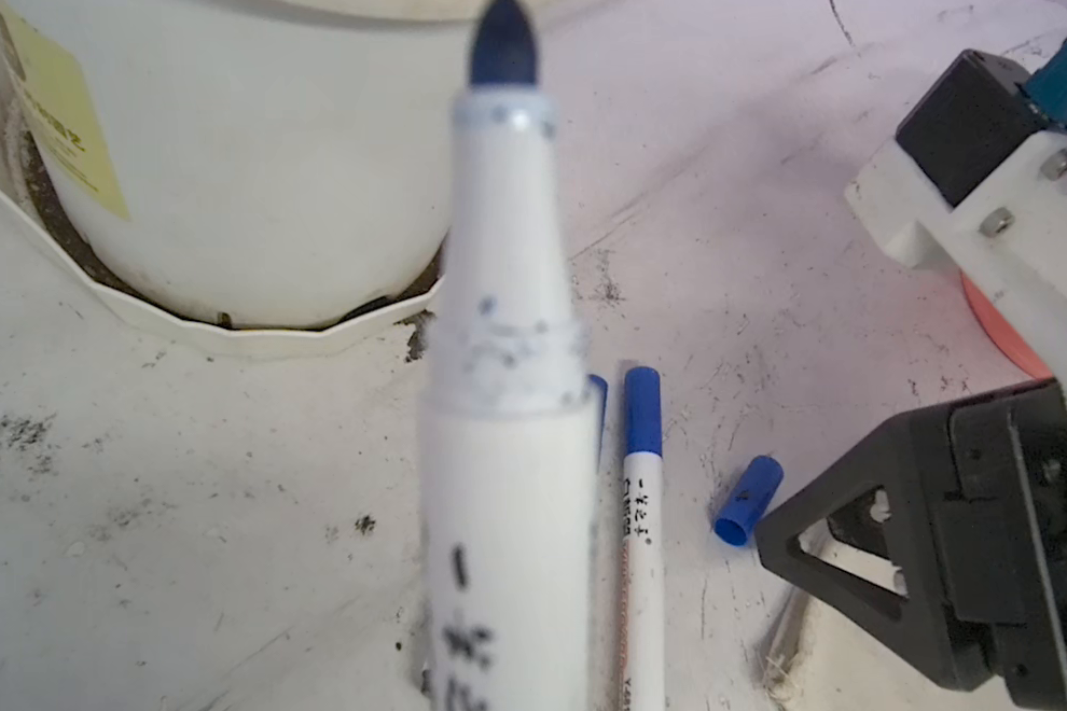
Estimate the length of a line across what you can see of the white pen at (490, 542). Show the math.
True size ≈ 1.2 cm
Edges: (426, 542), (592, 542)
Size in pixels = 592 - 426 = 166 px
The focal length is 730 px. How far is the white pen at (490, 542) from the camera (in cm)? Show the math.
Distance = focal length · true size / size in pixels = 730 · 1.2 / 166 = 5.3 cm
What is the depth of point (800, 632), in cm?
26.2
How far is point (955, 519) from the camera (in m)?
0.169
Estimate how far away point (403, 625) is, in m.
0.218
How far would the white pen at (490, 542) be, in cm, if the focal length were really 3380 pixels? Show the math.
Distance = focal length · true size / size in pixels = 3380 · 1.2 / 166 = 24.4 cm
